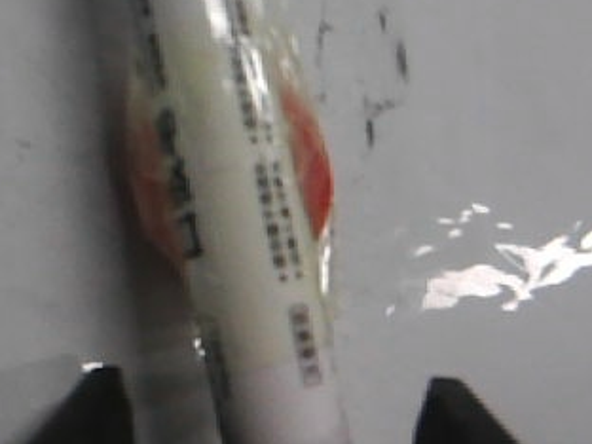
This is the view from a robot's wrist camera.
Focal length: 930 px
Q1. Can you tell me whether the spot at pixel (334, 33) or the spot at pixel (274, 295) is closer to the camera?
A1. spot at pixel (274, 295)

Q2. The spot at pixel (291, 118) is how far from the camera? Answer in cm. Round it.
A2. 12

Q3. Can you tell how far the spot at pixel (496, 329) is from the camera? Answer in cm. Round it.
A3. 17

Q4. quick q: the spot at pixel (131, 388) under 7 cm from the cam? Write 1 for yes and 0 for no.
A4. 0

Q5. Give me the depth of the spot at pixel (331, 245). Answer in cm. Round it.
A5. 15

